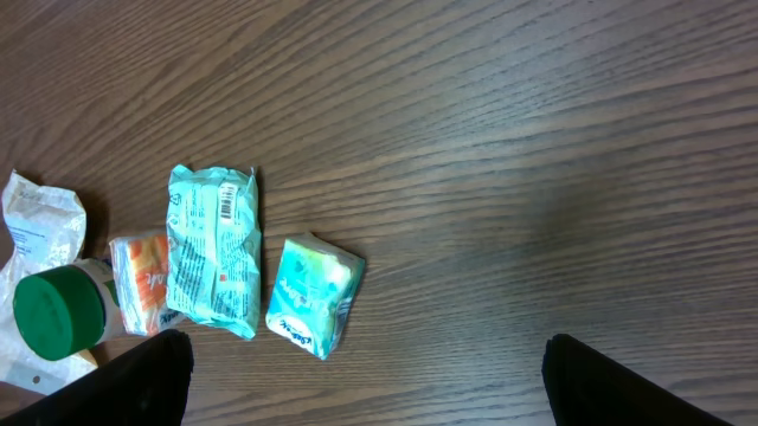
Can you tell me the distance from the gripper's fingers to the packet at column 211, row 220? Use cm. Digits only.
Answer:
23.1
Can you see if the green-lidded jar is left of the fingertips?
Answer:
Yes.
How far does the TCP still need to travel forward to reach the level of the green-lidded jar? Use cm. Digits only.
Answer:
13.8
